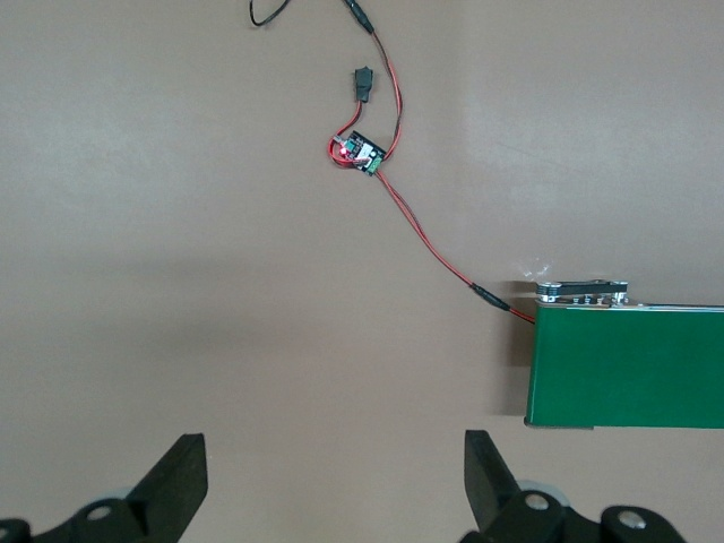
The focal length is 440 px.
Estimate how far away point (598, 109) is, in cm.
53.8
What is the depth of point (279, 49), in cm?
52.4
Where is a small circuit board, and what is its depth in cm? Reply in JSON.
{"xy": [358, 147], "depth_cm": 53.3}
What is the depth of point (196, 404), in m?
0.602
